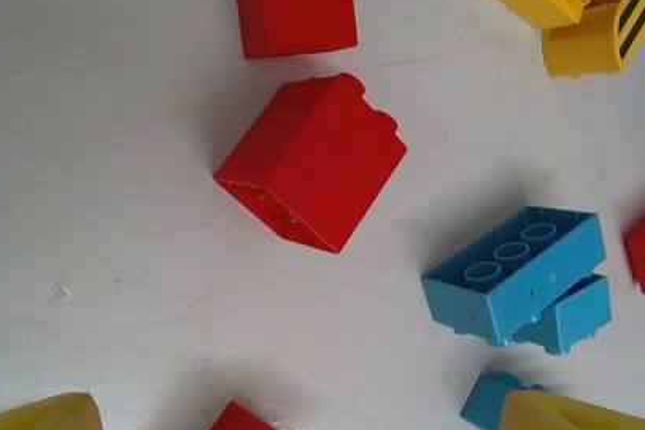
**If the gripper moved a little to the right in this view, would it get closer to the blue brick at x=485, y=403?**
yes

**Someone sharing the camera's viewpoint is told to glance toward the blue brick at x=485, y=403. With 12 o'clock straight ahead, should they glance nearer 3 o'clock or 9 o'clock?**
3 o'clock

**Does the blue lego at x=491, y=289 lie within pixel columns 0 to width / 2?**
no

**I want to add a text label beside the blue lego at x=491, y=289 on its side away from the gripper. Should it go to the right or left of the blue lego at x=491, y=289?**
right

